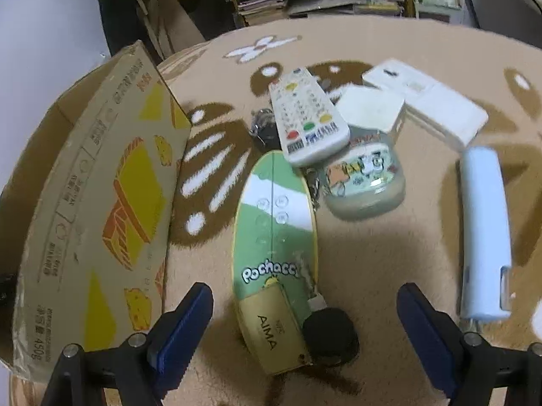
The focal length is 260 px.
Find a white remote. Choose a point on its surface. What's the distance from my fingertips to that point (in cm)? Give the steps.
Where the fingertips would meet: pixel (307, 286), depth ~ 12.9 cm
White remote: pixel (306, 116), depth ~ 16.4 cm
Ahead = object depth - fingertip depth = 16.4 - 12.9 = 3.5 cm
Right of the fingertips ~ -0.1 cm
Down from the fingertips ~ -10.1 cm
Straight-line distance = sqrt(ahead**2 + right**2 + down**2) = sqrt(3.5**2 + (-0.1)**2 + (-10.1)**2) = 10.7 cm
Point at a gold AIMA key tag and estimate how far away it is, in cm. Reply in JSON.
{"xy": [272, 332], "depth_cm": 13.5}
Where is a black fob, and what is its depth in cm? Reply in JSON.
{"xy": [331, 336], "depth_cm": 11.9}
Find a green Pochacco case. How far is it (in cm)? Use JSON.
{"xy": [274, 226], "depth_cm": 16.2}
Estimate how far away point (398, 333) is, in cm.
12.3
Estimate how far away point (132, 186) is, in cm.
15.1
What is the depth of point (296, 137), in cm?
15.5
